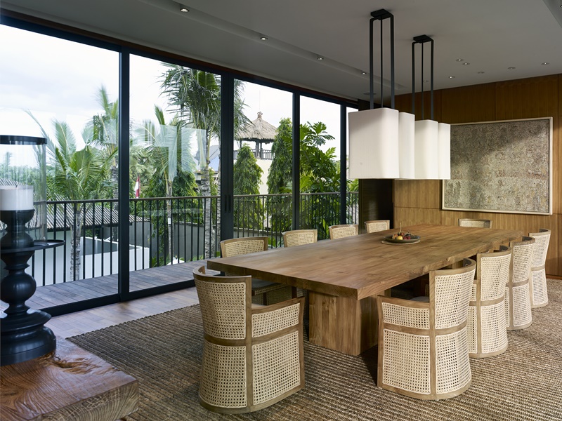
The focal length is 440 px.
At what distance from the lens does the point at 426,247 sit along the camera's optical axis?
12.4ft

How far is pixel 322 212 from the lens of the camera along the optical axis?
7.28 metres

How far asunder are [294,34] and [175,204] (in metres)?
2.29

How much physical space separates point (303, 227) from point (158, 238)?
2627 mm

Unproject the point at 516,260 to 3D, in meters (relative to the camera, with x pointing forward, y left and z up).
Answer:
(3.78, -2.02, -0.43)

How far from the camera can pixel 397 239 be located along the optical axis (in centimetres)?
396

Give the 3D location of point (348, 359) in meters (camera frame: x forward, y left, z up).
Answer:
(3.21, -0.49, -1.09)

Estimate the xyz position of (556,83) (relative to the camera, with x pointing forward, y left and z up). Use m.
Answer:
(5.97, -3.73, 1.73)

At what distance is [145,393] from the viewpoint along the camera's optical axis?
2646 millimetres

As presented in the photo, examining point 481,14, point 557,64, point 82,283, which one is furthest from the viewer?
point 557,64

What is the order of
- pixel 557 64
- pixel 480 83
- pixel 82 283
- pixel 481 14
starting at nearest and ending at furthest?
pixel 481 14, pixel 82 283, pixel 557 64, pixel 480 83

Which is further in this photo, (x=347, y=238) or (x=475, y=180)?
(x=475, y=180)

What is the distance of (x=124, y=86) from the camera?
450 cm

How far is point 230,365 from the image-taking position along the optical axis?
2.41 meters

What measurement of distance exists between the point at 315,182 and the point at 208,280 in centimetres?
486

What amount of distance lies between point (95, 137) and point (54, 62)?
75 centimetres

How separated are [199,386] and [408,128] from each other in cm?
276

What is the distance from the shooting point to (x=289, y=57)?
5062mm

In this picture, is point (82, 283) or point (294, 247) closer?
point (294, 247)

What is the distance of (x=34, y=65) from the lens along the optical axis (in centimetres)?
388

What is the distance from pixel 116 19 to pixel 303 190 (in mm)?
3720

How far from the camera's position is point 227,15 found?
3.75 m

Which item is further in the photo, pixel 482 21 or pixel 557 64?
pixel 557 64
